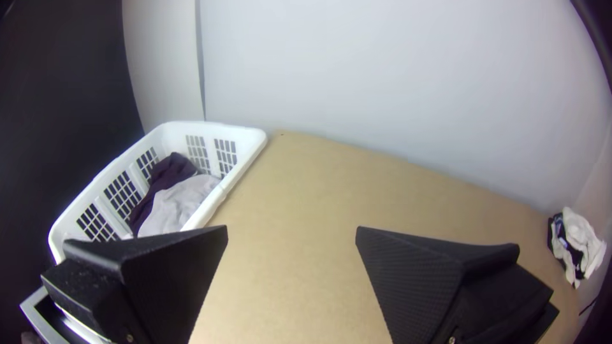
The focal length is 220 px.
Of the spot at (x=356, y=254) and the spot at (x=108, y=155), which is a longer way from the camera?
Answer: the spot at (x=108, y=155)
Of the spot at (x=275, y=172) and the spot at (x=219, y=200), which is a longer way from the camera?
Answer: the spot at (x=275, y=172)
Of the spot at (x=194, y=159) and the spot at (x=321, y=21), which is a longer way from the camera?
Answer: the spot at (x=194, y=159)
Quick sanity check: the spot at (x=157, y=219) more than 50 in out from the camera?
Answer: no
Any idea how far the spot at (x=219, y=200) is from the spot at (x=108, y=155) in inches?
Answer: 41.0 in
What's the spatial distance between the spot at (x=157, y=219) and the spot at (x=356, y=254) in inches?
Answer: 19.3 in
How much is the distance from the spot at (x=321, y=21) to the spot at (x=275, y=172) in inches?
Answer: 16.6 in
